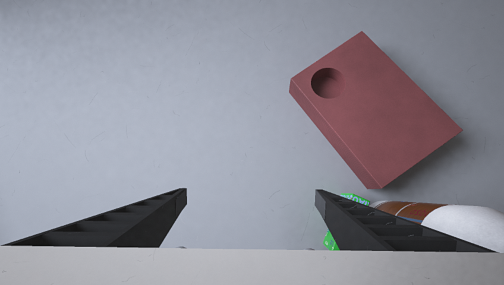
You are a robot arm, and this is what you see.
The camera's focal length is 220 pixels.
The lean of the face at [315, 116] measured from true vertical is 0 degrees.
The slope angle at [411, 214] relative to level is 90 degrees.
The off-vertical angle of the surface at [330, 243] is 0 degrees.
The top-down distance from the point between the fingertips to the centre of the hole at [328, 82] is 137 mm.
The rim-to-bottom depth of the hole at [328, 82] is 19 mm.
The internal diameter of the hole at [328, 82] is 36 mm.
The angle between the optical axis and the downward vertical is 14 degrees.
